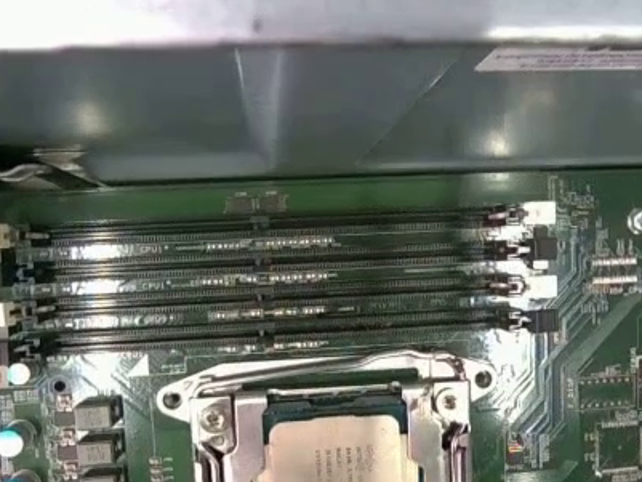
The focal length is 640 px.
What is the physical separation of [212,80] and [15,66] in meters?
0.028

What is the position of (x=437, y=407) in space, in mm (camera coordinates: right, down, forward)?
(36, 51, 188)

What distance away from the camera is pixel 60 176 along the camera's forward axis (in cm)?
18.4

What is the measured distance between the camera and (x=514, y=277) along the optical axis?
0.610ft

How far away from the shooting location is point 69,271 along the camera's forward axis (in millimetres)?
184

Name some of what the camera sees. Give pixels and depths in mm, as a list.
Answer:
- cpu (329, 474): 183 mm

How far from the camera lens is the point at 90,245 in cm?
18.5

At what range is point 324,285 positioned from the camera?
0.190m

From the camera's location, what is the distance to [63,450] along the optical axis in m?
0.185

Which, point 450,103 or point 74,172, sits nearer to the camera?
point 450,103

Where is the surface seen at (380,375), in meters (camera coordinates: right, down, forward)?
(0.018, 0.041, 0.190)

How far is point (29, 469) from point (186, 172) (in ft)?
0.327

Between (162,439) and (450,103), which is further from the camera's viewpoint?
(162,439)

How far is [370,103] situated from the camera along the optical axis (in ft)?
0.352

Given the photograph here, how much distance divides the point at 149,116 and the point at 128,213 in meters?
0.065

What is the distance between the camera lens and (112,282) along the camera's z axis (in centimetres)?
18.6

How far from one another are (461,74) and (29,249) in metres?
0.134
